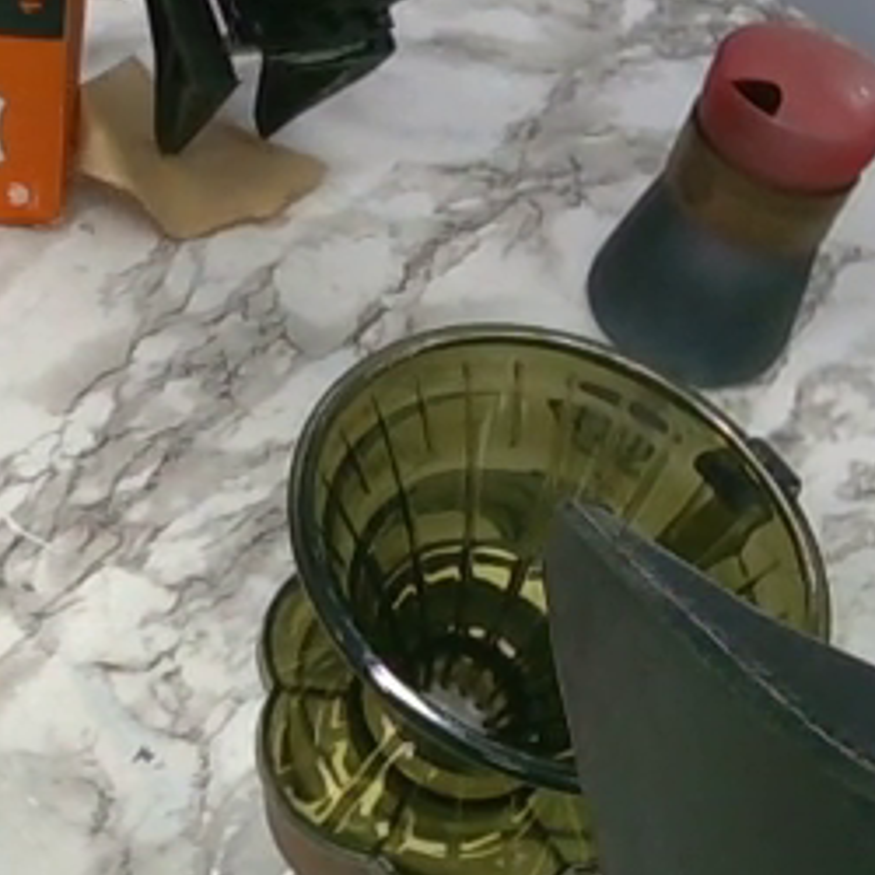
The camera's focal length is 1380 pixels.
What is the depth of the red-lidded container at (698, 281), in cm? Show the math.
True size ≈ 6.6 cm
Edges: (667, 164), (820, 241)
Size in the image = √((820 − 667)² + (241 − 164)²) = 171 px
Depth = focal length × true size ÷ size in the image = 1380 × 6.6 ÷ 171 = 53.3 cm
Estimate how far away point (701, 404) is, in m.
0.291
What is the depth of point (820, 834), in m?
0.081
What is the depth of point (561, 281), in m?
0.616
